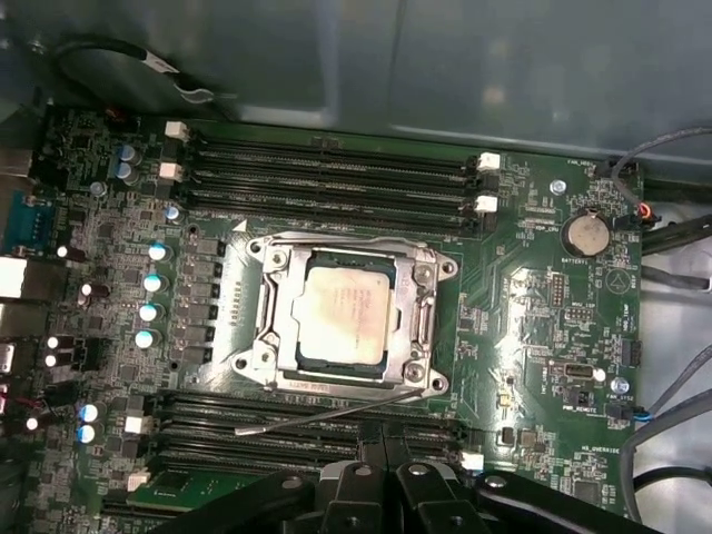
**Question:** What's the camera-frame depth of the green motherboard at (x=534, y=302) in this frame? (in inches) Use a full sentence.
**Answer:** From the viewpoint of this photo, the green motherboard at (x=534, y=302) is 8.4 inches away.

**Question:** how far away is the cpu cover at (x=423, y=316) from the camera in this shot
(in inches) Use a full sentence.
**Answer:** The camera sees the cpu cover at (x=423, y=316) at a depth of 8.2 inches.

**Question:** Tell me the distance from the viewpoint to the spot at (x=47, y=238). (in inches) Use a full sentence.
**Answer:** The camera is separated from the spot at (x=47, y=238) by 8.4 inches.

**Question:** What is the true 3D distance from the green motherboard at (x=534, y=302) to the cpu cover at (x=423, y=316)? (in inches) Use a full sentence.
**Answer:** The vector from the green motherboard at (x=534, y=302) to the cpu cover at (x=423, y=316) has a length of 2.2 inches.

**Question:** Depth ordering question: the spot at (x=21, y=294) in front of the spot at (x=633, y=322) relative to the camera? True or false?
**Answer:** true

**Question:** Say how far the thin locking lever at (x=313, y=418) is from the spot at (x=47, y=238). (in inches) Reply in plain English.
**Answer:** Straight-line distance, the thin locking lever at (x=313, y=418) to the spot at (x=47, y=238): 6.1 inches.

